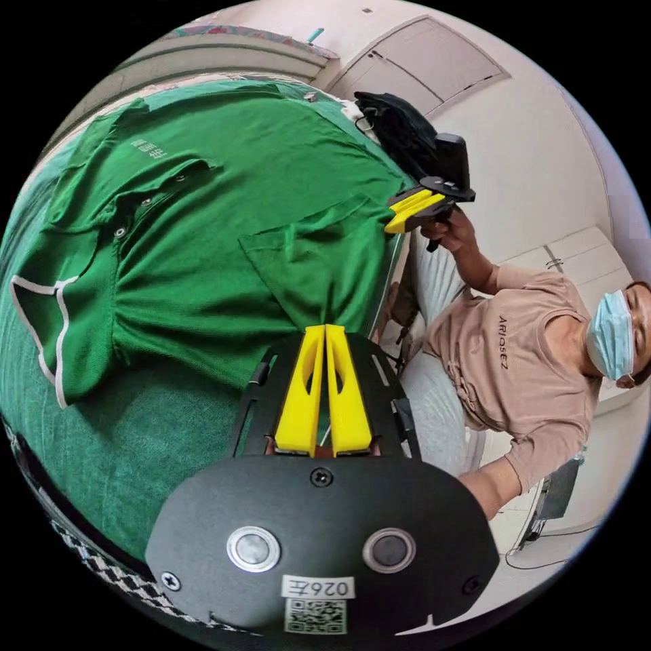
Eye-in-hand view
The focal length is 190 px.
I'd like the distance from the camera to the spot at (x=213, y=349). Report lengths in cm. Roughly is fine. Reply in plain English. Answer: About 16 cm from the camera.
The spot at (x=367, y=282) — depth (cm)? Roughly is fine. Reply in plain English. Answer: Estimated at 24 cm.
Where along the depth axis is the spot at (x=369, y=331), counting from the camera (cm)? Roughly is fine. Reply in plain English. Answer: 25 cm from the camera.
